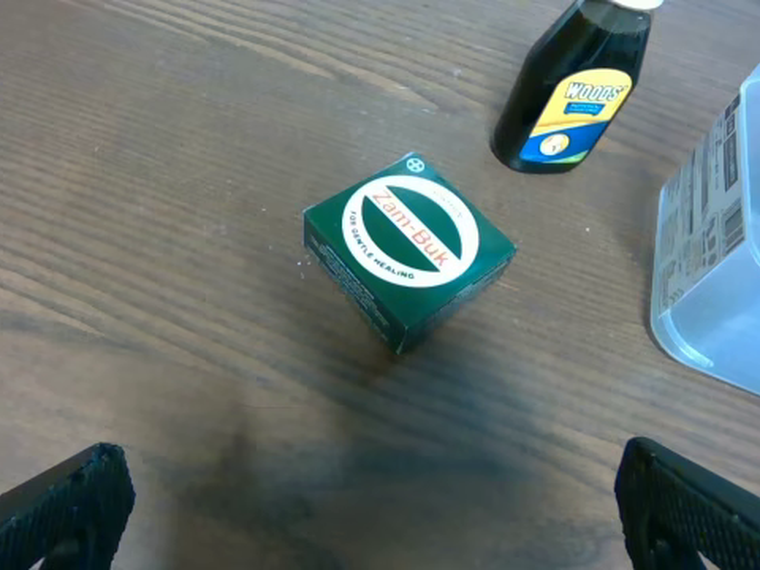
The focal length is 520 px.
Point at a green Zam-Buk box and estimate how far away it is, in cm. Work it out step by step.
Position in the image: (409, 249)
Edge pixels: (358, 184), (458, 304)
Apparent size = √((458 - 358)² + (304 - 184)²) = 156 px
Actual size ≈ 6.6 cm
Depth = focal length · actual size / apparent size = 520 · 6.6 / 156 = 22.0 cm
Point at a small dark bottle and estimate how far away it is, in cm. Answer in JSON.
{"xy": [578, 86], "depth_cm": 22.5}
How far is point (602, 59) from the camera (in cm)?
21.5
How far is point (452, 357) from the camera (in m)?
0.21
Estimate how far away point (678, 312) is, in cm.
20.6
